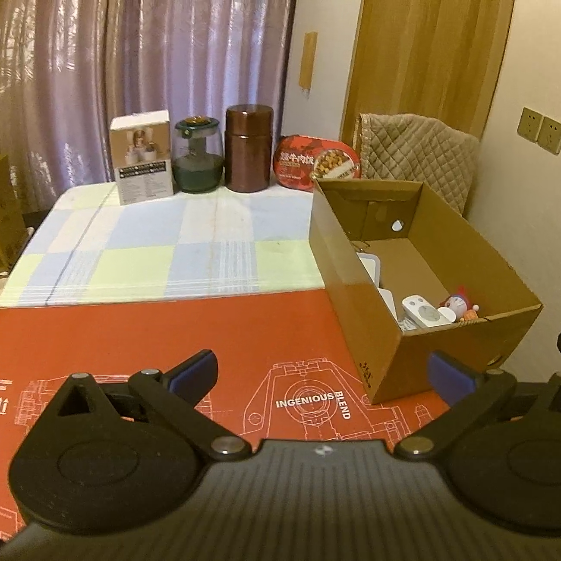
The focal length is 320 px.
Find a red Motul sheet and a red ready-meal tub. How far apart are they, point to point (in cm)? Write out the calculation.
Red Motul sheet: at (289, 380), depth: about 36.9 cm
Red ready-meal tub: at (304, 160), depth: about 71.9 cm
Offset across the image: about 39.1 cm
Depth offset = 71.9 - 36.9 = 35.0 cm
Distance = sqrt(offset across the image^2 + depth offset^2) = sqrt(39.1^2 + 35.0^2) = 52.5 cm
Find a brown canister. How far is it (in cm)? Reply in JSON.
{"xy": [248, 123], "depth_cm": 62.2}
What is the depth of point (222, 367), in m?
0.37
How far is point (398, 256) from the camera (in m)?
0.59
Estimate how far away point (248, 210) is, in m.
0.65
